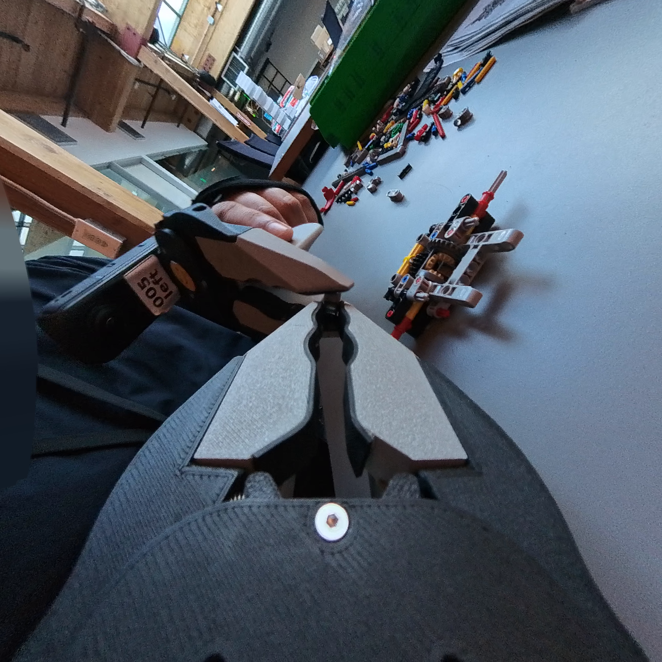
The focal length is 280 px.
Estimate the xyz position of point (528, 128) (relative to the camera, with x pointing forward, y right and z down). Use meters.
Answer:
(0.190, 0.135, -0.138)

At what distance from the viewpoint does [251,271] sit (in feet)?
0.494

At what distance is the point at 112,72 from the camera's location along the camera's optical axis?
3.884 metres

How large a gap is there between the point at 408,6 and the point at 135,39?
5.644m

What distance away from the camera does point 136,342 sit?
309 mm

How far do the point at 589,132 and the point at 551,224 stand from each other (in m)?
0.061

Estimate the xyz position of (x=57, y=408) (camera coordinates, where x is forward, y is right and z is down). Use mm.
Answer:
(242, -238, 67)

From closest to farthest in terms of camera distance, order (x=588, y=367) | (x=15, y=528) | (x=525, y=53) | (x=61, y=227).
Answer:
1. (x=588, y=367)
2. (x=15, y=528)
3. (x=525, y=53)
4. (x=61, y=227)

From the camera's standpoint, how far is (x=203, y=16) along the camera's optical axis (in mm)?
4940

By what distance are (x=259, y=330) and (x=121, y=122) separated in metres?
6.613

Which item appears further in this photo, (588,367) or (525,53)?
(525,53)

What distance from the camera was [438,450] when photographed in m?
0.067

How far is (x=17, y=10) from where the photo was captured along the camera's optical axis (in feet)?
9.309

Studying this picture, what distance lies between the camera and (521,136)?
19.2cm

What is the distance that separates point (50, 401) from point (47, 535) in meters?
0.111

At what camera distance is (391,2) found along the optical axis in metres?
0.420

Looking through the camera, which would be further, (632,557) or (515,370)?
(515,370)
